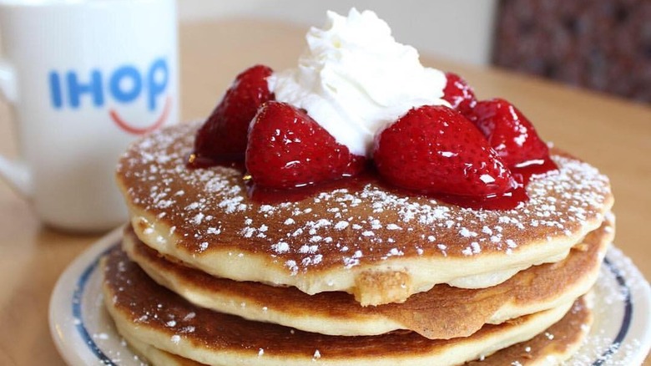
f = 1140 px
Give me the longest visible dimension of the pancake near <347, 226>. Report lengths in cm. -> Roughly 12.0 centimetres
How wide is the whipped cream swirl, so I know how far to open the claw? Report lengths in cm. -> Roughly 4.9 centimetres
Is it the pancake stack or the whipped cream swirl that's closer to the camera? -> The pancake stack
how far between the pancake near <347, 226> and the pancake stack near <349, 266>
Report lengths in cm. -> Roughly 1.5 centimetres
